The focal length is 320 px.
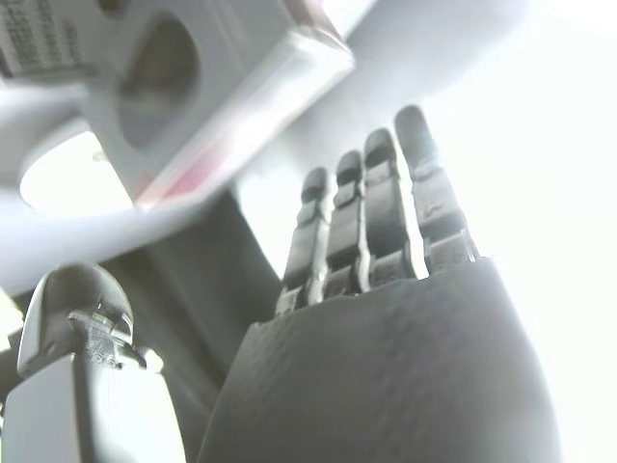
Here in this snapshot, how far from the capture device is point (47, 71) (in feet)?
0.461
